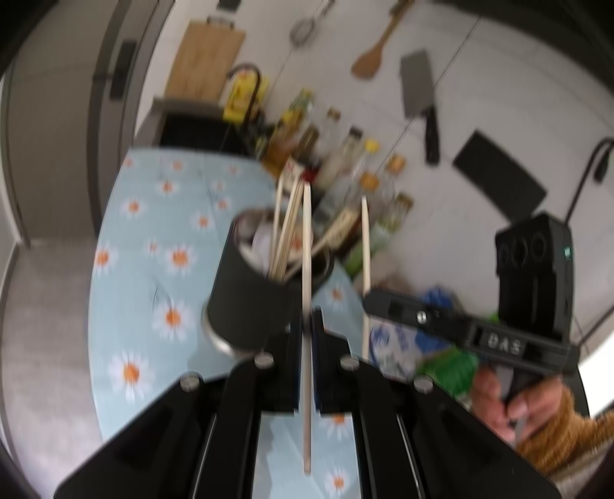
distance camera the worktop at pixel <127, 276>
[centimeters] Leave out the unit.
27.0
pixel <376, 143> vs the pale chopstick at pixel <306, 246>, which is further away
pixel <376, 143>
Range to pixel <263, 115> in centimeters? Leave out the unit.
95.0
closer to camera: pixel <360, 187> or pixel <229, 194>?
pixel <360, 187>
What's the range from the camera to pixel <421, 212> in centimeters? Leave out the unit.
42.2
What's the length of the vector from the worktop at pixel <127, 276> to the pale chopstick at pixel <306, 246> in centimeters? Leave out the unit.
29.8
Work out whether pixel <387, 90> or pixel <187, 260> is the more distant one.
pixel <387, 90>
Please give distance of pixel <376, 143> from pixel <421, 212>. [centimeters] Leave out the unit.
17.0
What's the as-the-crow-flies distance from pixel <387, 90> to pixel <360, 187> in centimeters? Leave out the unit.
29.4
